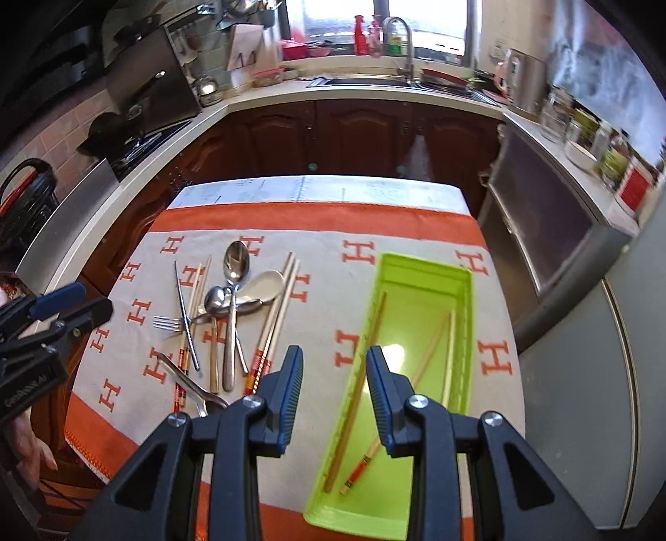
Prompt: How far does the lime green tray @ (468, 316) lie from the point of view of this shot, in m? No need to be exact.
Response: 0.25

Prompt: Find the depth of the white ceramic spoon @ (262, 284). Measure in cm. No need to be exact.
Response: 32

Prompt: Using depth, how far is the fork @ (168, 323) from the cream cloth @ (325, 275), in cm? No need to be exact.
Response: 24

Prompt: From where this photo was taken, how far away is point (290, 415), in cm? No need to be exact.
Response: 8

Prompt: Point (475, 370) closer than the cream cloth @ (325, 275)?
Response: yes

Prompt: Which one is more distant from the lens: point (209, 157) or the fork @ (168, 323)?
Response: point (209, 157)

